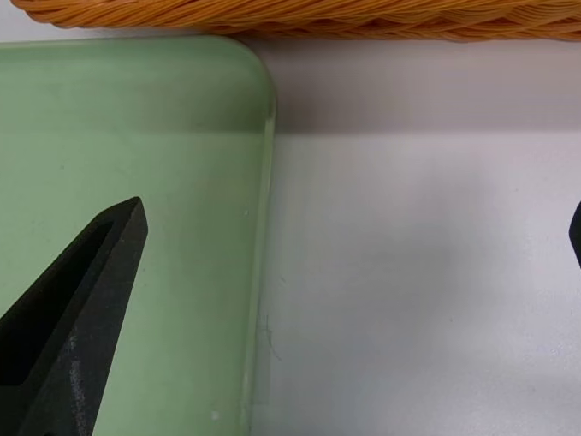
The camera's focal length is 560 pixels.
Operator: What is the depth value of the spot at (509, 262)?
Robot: 21.8cm.
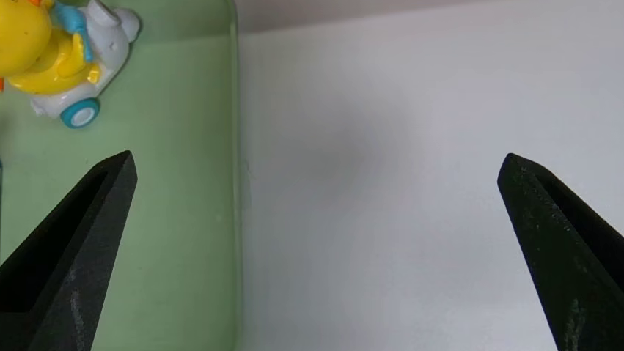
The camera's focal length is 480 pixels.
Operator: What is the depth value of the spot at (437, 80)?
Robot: 29.6cm.
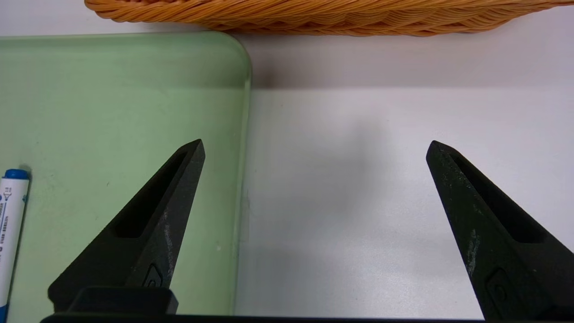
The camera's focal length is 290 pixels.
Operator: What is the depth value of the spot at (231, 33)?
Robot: 23.7cm.
